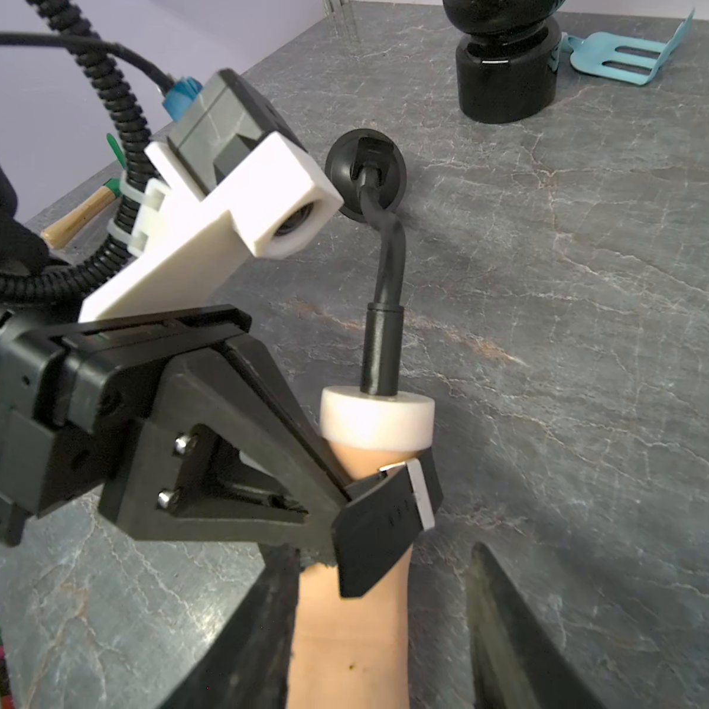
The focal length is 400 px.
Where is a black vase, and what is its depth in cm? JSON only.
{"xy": [507, 57], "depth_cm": 33.9}
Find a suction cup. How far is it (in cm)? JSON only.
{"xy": [361, 149], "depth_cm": 28.0}
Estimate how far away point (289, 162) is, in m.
0.118
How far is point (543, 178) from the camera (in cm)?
32.0
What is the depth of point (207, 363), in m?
0.134
